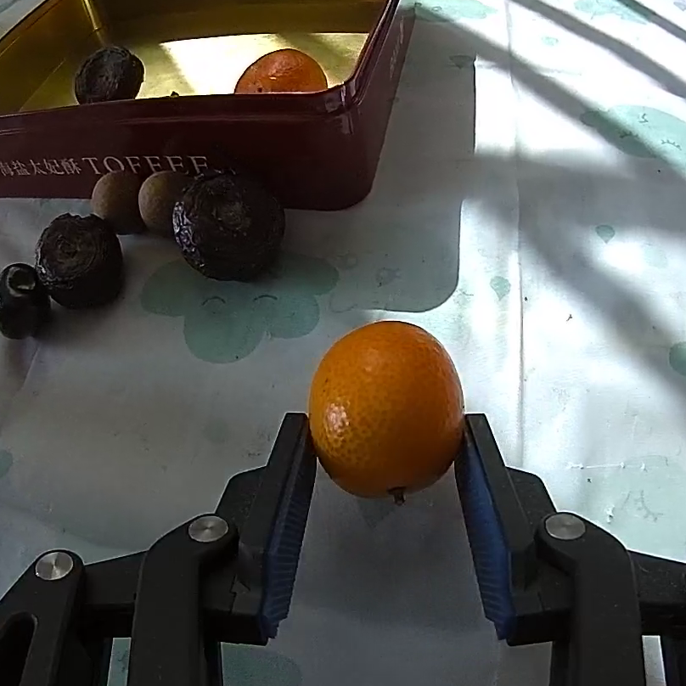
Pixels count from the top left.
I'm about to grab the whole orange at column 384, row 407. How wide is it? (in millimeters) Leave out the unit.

33

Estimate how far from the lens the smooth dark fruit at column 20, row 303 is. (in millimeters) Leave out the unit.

152

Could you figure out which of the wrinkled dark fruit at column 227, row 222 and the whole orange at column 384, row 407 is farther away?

wrinkled dark fruit

